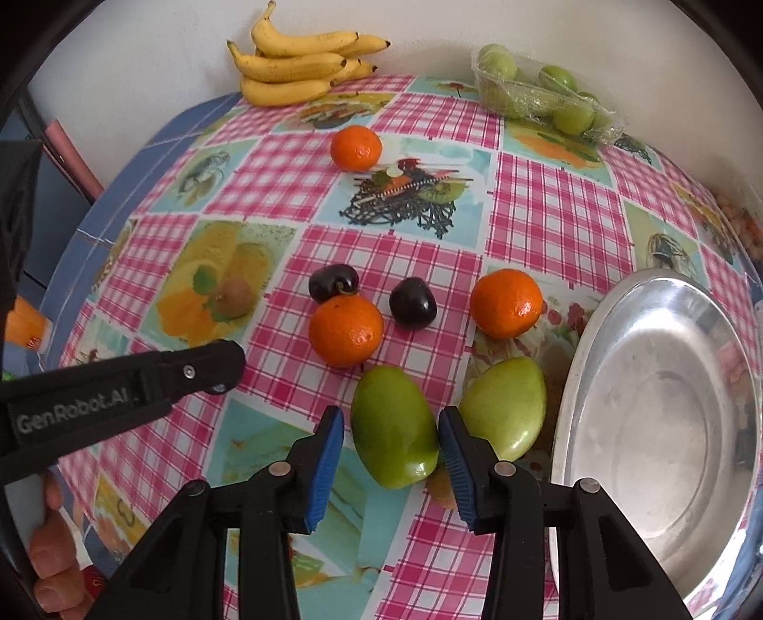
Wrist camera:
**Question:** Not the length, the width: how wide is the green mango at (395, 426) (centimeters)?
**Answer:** About 3 centimeters, judging by the image.

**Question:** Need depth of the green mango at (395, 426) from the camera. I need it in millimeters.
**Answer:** 110 millimeters from the camera.

